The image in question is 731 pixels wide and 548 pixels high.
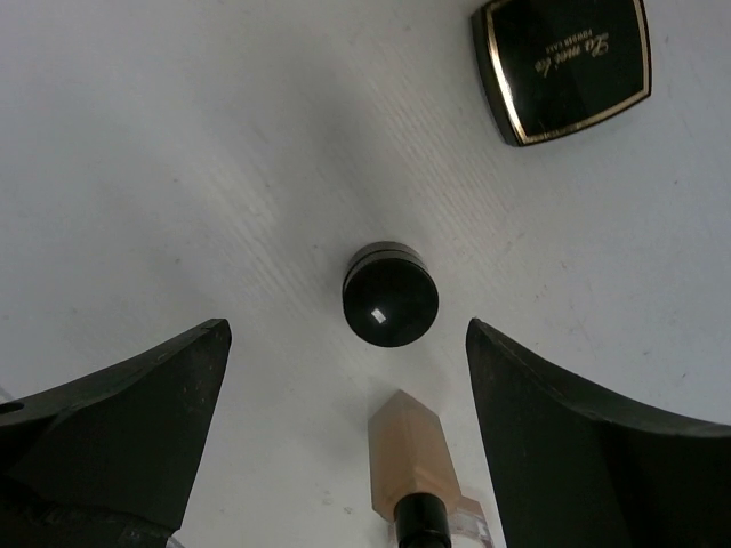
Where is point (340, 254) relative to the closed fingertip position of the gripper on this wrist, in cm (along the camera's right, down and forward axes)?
(-0.7, -3.0, 8.4)

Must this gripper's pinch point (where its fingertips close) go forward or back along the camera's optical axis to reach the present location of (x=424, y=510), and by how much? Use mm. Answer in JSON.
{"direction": "forward", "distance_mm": 40}

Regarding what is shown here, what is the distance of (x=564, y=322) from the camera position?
0.250m

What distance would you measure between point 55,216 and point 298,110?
135 mm

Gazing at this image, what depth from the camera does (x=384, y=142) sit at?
0.216m

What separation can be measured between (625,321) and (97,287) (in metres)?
0.291

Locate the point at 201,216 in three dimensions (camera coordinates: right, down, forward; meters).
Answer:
(-0.083, -0.033, 0.226)

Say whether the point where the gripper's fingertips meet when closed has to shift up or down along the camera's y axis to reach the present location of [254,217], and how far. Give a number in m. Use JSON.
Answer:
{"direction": "up", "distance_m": 0.049}

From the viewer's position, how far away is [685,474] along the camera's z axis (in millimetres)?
51

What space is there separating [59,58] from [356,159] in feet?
0.464

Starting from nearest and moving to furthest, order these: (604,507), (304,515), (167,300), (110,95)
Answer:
(604,507), (110,95), (167,300), (304,515)

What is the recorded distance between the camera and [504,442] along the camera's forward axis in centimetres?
11.1

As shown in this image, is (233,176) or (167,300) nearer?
(233,176)

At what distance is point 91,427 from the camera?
0.075 m

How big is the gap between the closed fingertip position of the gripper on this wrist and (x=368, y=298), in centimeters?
5.7

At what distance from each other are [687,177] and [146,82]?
26.8 cm

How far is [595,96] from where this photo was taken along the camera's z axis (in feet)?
0.636

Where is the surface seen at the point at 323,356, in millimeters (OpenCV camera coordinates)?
(-24, 43, 253)

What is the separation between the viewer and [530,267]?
239mm

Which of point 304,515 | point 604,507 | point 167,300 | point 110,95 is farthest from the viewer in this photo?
point 304,515

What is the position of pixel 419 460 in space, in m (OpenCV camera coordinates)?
(0.026, 0.086, 0.212)

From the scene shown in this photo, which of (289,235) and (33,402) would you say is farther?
(289,235)

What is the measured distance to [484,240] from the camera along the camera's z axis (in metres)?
0.234

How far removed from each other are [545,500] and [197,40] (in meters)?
0.219

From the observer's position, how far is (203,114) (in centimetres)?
21.0

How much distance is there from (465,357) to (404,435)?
0.058m

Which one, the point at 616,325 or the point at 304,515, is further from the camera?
the point at 304,515
